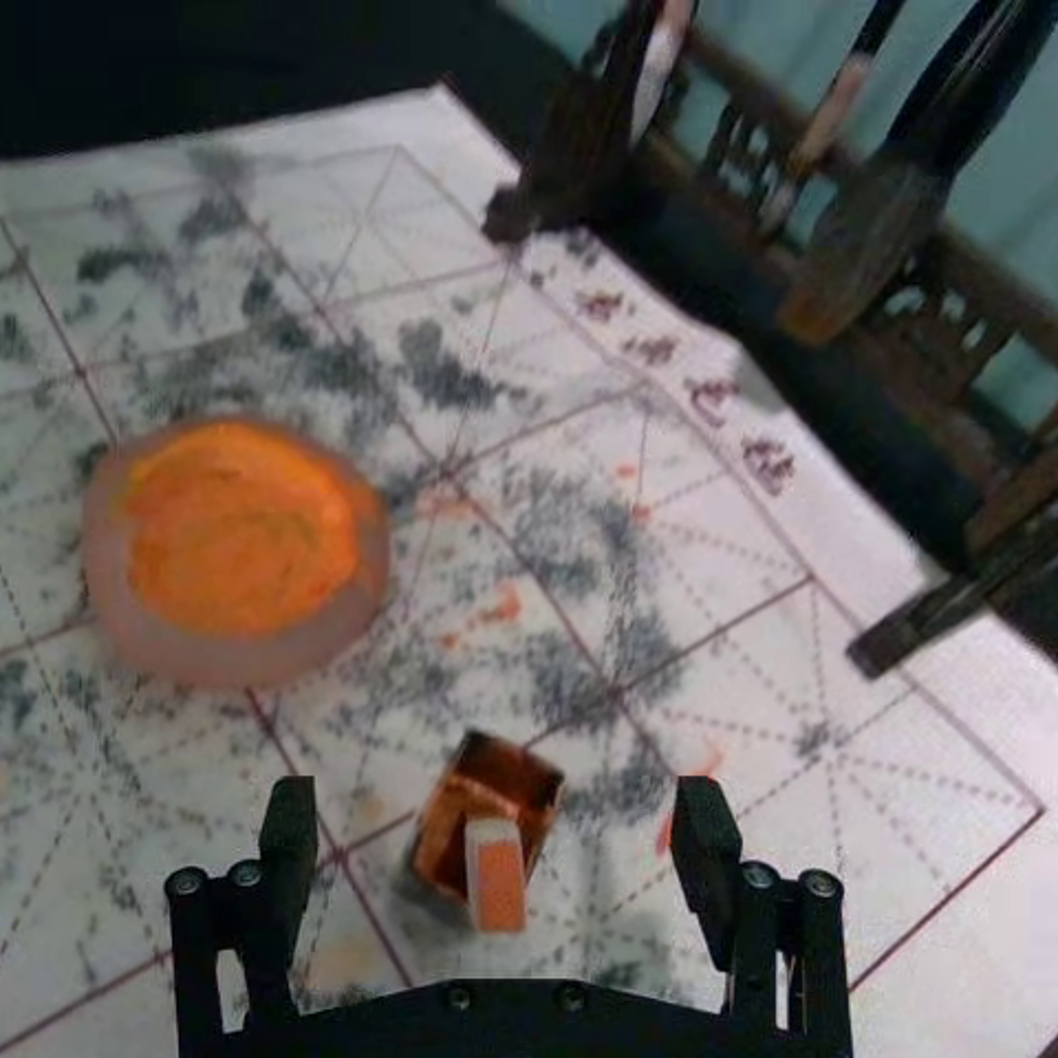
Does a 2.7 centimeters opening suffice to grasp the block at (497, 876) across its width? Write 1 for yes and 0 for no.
1
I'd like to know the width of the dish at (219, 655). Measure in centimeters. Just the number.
9.2
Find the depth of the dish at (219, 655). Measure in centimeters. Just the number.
24.9
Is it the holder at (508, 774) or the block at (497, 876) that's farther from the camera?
holder
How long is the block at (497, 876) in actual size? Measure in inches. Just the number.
0.9
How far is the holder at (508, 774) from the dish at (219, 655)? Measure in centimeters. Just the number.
9.3
